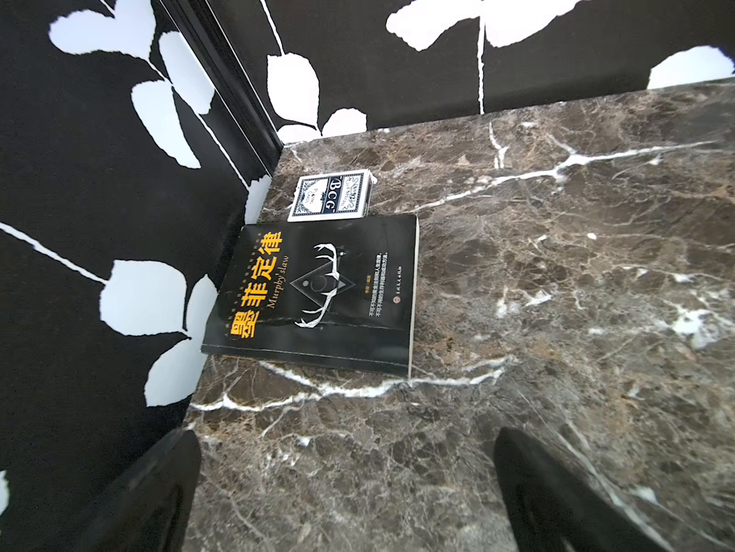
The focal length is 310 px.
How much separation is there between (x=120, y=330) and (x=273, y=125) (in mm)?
317

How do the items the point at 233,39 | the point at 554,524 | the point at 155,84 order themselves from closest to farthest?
1. the point at 554,524
2. the point at 155,84
3. the point at 233,39

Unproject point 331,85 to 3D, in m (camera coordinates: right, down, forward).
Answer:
(-0.046, -0.224, 0.379)

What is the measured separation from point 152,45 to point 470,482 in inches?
17.78

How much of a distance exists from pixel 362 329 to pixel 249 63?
0.338m

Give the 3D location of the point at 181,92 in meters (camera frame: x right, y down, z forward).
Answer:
(-0.205, -0.189, 0.320)

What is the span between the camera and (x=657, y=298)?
9.60 inches

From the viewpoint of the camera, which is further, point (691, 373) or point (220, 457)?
point (220, 457)

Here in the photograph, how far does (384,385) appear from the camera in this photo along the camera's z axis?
259 mm

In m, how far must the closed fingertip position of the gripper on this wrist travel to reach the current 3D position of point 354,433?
0.165

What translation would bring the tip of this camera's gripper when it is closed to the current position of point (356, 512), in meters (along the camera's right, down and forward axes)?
(-0.001, 0.108, 0.126)

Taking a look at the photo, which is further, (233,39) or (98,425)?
(233,39)

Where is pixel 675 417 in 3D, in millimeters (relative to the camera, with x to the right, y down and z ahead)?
(191, 82, 210)

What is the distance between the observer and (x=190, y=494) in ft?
0.292

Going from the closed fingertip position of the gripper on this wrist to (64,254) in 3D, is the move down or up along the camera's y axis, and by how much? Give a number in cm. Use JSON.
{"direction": "up", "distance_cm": 6.3}

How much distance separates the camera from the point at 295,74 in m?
0.372

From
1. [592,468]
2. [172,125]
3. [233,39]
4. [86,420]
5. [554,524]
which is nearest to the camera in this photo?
[554,524]

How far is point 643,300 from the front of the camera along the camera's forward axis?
245mm

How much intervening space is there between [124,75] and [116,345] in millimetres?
231

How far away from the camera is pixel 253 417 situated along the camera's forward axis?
27.1cm

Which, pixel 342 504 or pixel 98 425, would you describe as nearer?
pixel 342 504

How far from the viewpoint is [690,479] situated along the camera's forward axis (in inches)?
7.72

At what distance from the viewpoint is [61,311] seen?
0.222 metres

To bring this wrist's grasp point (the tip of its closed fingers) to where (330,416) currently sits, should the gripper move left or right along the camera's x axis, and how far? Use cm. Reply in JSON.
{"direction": "left", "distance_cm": 2.5}

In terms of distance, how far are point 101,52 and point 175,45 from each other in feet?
0.295

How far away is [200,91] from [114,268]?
218mm

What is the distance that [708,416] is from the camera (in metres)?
0.207
